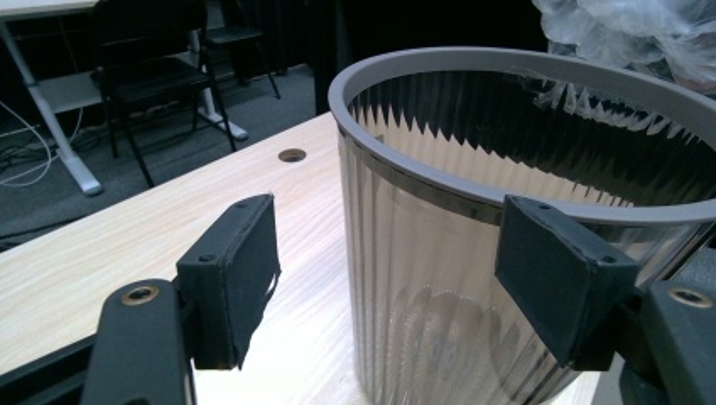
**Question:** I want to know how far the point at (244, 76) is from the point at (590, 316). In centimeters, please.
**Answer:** 288.5cm

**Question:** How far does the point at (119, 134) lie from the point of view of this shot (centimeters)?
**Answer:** 204.8cm

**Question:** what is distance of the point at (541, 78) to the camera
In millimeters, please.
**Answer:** 269mm

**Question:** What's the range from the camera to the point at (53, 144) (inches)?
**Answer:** 74.3in

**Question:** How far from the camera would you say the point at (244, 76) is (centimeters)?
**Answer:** 265.5cm

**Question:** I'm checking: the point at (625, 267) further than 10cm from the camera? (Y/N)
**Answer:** N

